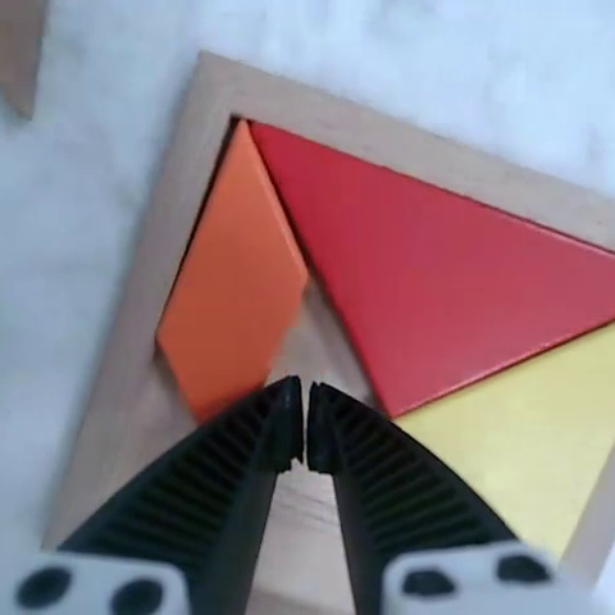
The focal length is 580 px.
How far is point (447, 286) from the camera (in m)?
0.119
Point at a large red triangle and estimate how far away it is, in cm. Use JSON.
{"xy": [436, 283], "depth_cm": 11.9}
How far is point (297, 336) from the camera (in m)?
0.128
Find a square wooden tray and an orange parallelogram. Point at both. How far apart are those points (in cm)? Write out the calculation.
Square wooden tray: at (147, 326), depth ~ 12.3 cm
Orange parallelogram: at (236, 274), depth ~ 11.9 cm
Gap across the image ~ 2.2 cm
Depth gap = 12.3 - 11.9 = 0.4 cm
Straight-line distance = sqrt(gap across the image**2 + depth gap**2) = sqrt(2.2**2 + 0.4**2) = 2.2 cm
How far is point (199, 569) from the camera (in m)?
0.078
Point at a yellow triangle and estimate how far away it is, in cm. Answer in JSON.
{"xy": [537, 436], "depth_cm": 12.4}
